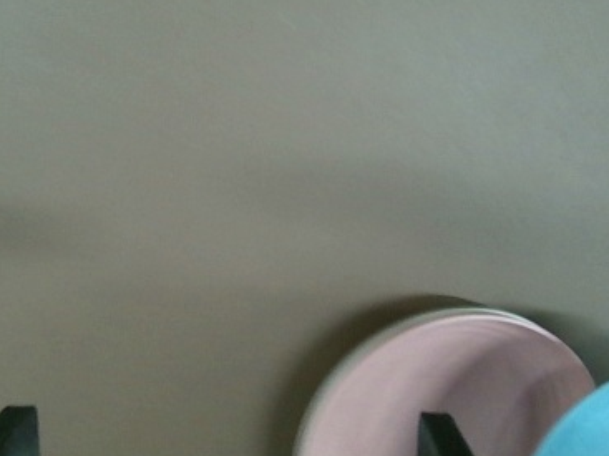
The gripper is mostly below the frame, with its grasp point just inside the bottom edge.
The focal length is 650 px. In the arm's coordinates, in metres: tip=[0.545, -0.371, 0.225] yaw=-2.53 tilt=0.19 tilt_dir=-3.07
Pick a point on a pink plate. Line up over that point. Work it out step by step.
Pink plate: at (490, 368)
Where the gripper would land: (191, 244)
Gap right in the picture ~ 0.181 m
Gap up in the picture ~ -0.088 m
Picture right, in the arm's axes = (cos(yaw), sin(yaw)) = (cos(-2.53), sin(-2.53)) = (-0.819, -0.574)
Picture up, in the arm's axes = (-sin(yaw), cos(yaw)) = (0.574, -0.819)
Move = gap right * picture right + gap up * picture up = 0.181 * (-0.819, -0.574) + (-0.088) * (0.574, -0.819) = (-0.199, -0.032) m
Goal = tip + move = (0.545, -0.371) + (-0.199, -0.032) = (0.346, -0.403) m
Length of the move = sqrt((-0.199)**2 + (-0.032)**2) = 0.202 m
Already lined up (within 0.02 m)? 0.202 >= 0.02, so no
